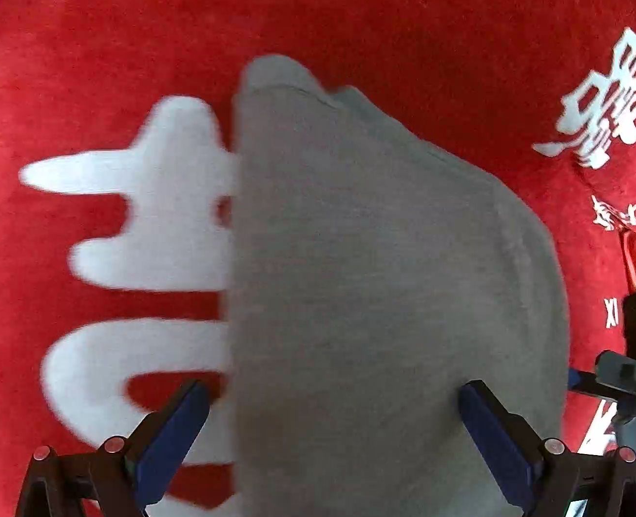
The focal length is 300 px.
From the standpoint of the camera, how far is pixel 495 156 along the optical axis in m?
0.228

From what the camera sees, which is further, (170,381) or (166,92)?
(166,92)

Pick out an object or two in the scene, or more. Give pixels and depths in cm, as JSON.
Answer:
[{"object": "small grey garment", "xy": [369, 302], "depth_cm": 12.0}]

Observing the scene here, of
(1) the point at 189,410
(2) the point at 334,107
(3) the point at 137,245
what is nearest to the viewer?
(1) the point at 189,410

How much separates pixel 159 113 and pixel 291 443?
0.163m

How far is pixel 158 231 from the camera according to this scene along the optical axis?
116 millimetres

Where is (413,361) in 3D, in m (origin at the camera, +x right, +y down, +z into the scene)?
(0.039, 0.042, 0.115)

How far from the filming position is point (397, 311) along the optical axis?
0.121 m

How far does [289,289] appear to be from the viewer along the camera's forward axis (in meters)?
0.117

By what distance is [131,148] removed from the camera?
118mm

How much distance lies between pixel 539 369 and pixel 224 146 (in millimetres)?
216

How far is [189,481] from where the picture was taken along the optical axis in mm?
93

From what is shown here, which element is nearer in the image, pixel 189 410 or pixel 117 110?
pixel 189 410

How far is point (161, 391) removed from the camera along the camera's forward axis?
0.101 metres

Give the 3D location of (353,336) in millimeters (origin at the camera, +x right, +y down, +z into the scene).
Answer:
(14, 30, 114)

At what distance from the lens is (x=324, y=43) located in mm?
125

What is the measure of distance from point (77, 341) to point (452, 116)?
0.840ft

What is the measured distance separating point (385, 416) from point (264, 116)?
0.467 ft
